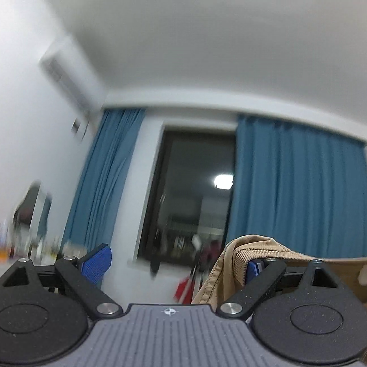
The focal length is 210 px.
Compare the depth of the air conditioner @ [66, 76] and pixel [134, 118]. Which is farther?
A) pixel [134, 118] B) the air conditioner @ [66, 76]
A

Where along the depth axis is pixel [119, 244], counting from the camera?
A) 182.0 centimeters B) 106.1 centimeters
A

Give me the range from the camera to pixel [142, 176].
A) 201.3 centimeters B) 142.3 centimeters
A

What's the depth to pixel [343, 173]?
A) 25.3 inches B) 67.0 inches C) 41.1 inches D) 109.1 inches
B

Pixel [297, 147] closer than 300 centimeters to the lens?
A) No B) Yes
B

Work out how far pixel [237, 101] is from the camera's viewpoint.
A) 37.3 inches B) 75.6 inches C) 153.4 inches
B

